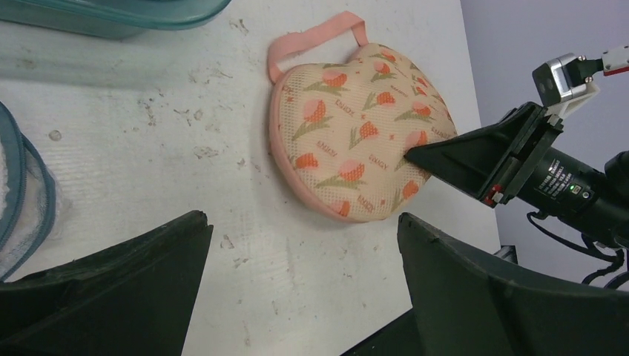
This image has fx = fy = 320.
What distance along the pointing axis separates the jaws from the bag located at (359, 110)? 18.3 centimeters
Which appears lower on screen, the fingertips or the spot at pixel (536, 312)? the spot at pixel (536, 312)
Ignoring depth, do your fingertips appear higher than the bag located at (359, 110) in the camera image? no
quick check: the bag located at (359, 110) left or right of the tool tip right
